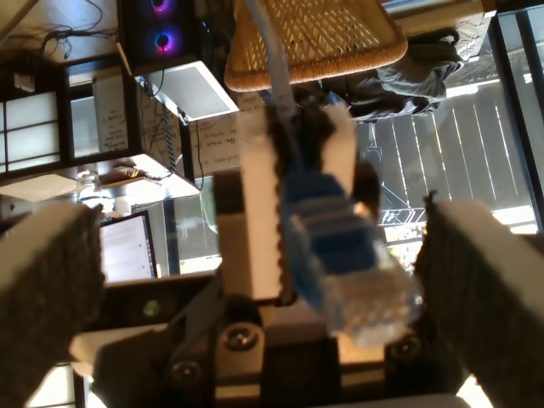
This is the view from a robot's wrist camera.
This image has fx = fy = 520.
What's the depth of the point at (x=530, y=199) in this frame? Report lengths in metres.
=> 2.840 metres
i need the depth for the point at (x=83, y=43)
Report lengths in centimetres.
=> 244.7 centimetres
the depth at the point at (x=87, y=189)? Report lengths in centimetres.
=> 189.7 centimetres
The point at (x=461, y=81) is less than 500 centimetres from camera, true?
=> yes
